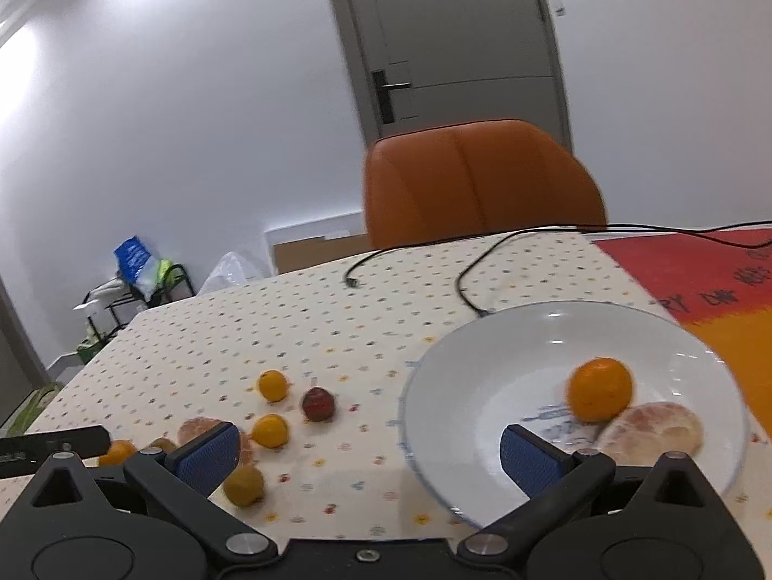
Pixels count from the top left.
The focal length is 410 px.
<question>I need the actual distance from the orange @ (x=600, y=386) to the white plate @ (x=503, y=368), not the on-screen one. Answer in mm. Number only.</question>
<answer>81</answer>
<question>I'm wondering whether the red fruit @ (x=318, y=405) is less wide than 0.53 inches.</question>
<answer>No</answer>
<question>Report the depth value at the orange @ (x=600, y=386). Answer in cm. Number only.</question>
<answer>21</answer>
